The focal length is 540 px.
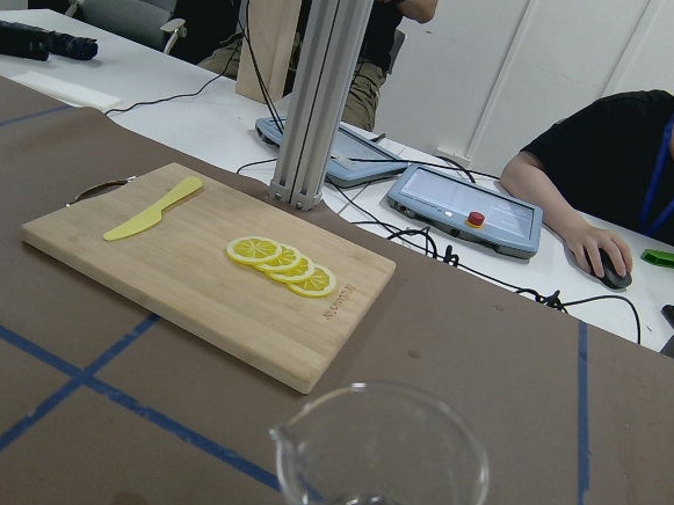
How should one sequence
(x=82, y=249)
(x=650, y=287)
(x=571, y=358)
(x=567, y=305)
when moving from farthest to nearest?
1. (x=650, y=287)
2. (x=567, y=305)
3. (x=571, y=358)
4. (x=82, y=249)

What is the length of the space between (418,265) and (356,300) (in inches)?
5.99

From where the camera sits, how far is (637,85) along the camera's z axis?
86.51 inches

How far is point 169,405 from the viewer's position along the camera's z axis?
16.29 inches

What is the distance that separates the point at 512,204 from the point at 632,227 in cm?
37.9

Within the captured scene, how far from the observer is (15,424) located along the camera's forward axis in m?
0.37

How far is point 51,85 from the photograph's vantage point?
1122 mm

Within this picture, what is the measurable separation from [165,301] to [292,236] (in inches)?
7.49

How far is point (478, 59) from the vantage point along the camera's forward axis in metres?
2.36

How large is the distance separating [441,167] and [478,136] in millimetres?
1376

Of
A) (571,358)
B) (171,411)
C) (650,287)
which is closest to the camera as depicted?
(171,411)

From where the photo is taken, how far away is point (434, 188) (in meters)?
1.10

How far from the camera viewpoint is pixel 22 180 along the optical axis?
620mm

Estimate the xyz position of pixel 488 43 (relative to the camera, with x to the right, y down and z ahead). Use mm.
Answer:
(657, -907, 2321)

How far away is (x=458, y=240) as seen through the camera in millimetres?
985

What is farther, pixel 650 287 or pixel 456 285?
pixel 650 287

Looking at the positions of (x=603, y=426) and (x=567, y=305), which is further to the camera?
(x=567, y=305)

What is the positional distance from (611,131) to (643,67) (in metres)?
1.20

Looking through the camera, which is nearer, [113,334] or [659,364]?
[113,334]

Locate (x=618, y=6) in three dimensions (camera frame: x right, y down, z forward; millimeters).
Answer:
(1108, -969, 2107)

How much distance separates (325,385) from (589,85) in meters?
2.24

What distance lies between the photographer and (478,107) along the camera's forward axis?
2.45 meters

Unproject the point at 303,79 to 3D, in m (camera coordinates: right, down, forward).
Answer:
(-0.040, -0.206, 0.634)
